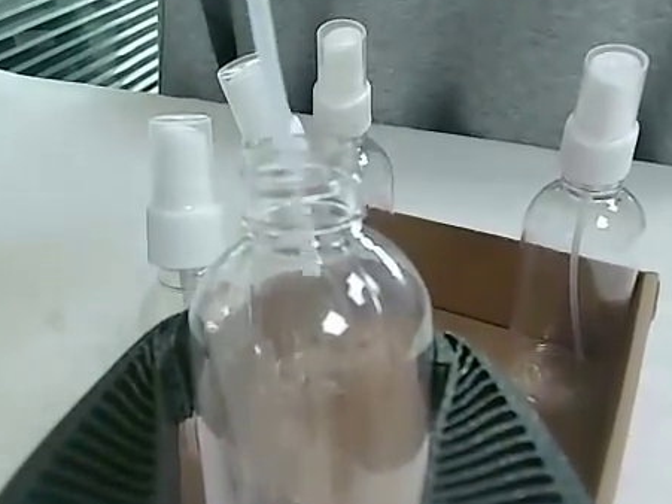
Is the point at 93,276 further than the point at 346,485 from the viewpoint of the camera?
Yes

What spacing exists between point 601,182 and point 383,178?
0.319 ft

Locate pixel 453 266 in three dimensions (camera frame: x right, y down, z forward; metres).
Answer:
(0.054, 0.007, 0.313)

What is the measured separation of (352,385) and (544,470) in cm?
3.3

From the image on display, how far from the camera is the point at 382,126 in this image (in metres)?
0.514

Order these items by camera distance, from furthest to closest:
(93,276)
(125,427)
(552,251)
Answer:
(93,276) → (552,251) → (125,427)

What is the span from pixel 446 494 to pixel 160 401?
0.156 feet

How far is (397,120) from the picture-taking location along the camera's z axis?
507 millimetres

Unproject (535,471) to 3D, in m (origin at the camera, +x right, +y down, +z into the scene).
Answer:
(0.028, 0.030, 0.095)

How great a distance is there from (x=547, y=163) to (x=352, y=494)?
1.253ft

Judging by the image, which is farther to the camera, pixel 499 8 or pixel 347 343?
pixel 499 8

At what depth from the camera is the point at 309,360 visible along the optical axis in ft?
0.372

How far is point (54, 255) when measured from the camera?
383 mm

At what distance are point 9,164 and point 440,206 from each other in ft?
0.983

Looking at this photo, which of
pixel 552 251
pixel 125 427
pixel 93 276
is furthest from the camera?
pixel 93 276

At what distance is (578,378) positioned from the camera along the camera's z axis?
0.288 meters

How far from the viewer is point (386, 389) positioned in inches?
4.56

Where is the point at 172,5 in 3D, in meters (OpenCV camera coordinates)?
(-0.128, -0.193, 0.521)

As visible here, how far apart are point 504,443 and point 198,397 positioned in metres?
0.056

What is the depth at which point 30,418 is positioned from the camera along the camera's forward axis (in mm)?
289

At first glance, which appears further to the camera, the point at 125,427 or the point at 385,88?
the point at 385,88

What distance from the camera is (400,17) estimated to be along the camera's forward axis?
0.447 meters

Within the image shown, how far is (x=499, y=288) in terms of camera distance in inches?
12.15
